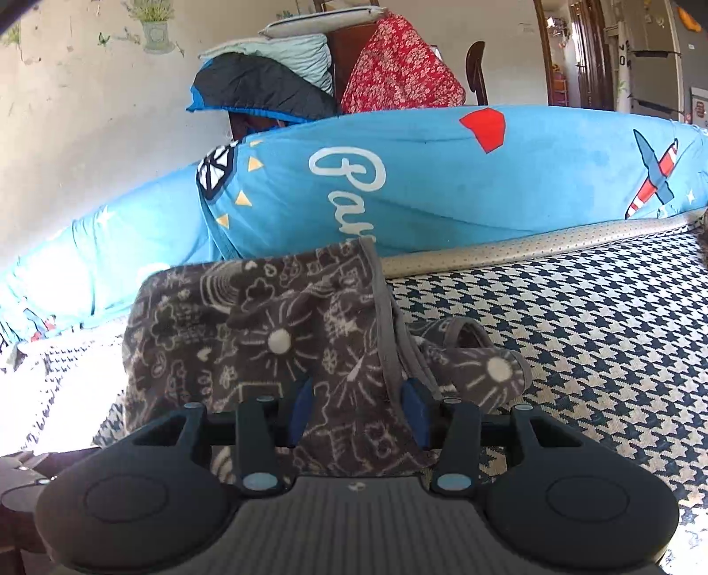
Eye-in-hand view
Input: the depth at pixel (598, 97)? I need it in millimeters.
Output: About 2453 millimeters.
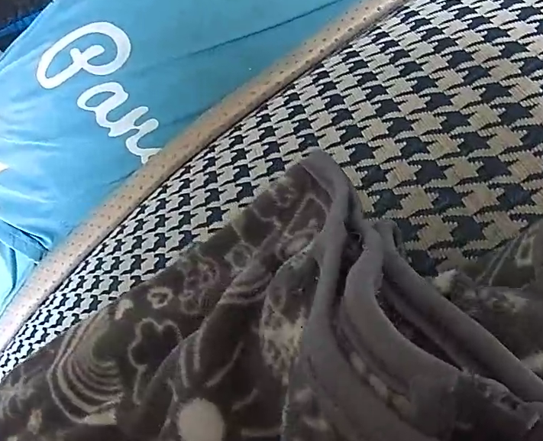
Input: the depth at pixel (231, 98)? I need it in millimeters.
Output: About 446 millimeters.
